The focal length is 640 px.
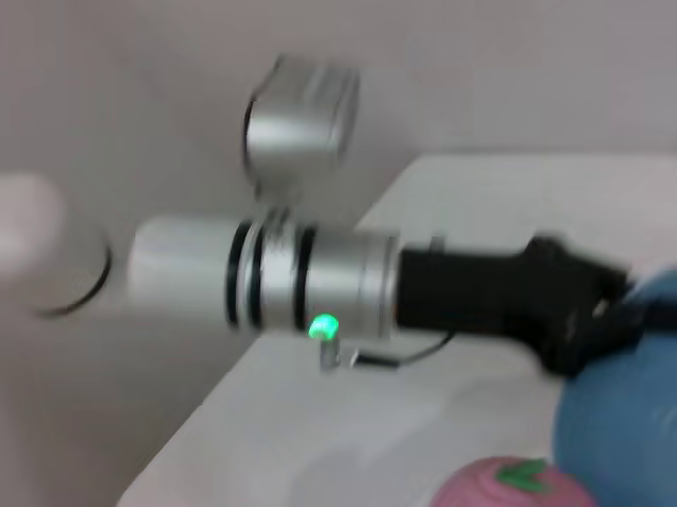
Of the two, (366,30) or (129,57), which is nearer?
(366,30)

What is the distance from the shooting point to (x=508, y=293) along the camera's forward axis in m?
0.324

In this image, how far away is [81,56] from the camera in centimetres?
101.1

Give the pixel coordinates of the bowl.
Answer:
(624, 413)

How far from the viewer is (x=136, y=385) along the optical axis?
1017 mm

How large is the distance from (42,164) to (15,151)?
1.62 inches

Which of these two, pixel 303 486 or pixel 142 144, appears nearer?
pixel 303 486

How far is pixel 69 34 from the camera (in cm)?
99.2

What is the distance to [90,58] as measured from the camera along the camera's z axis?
1.018m

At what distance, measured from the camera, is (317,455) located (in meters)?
0.573

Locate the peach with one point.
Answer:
(513, 487)

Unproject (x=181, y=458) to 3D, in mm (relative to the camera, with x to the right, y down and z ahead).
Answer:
(-184, 229, 723)

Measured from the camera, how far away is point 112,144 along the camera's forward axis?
1068 millimetres

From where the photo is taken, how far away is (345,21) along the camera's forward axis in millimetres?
672

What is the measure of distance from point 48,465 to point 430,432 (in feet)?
2.360

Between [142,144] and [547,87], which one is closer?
[547,87]

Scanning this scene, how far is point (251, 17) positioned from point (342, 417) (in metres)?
0.481

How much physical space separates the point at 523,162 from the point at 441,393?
274 mm

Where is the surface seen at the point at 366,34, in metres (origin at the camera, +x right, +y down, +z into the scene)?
(0.022, -0.230, 0.670)
